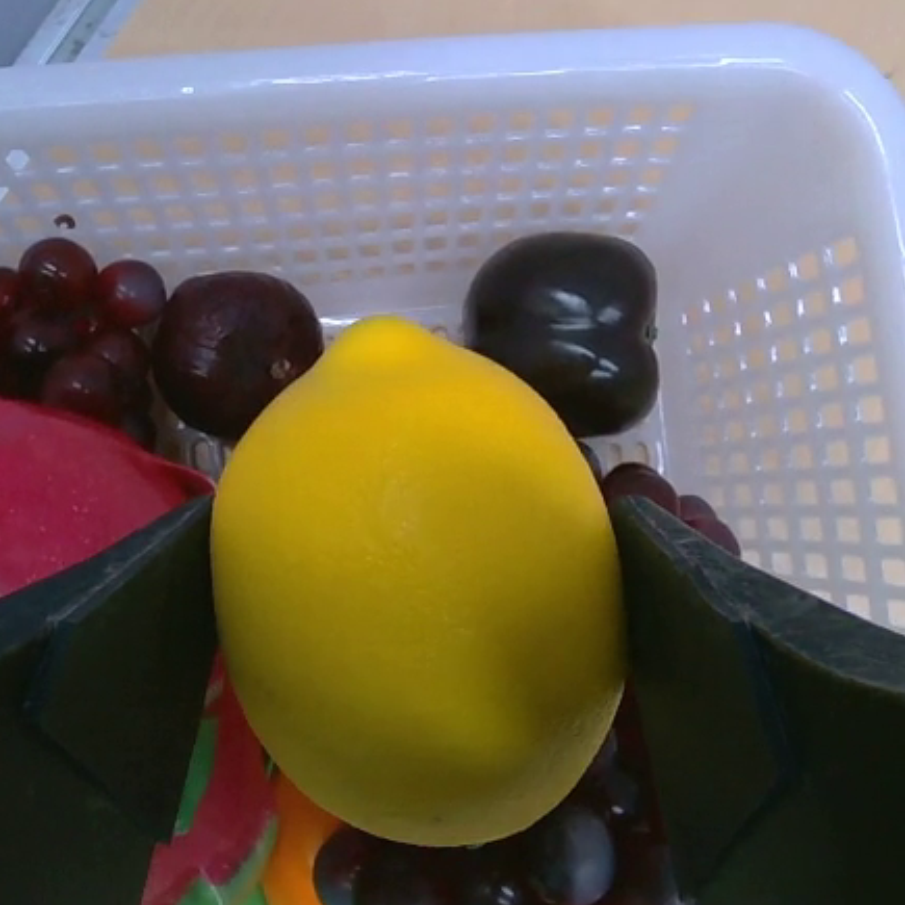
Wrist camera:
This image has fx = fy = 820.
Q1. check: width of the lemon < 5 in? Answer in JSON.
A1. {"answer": true}

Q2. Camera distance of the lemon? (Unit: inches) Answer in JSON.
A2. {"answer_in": 4.3}

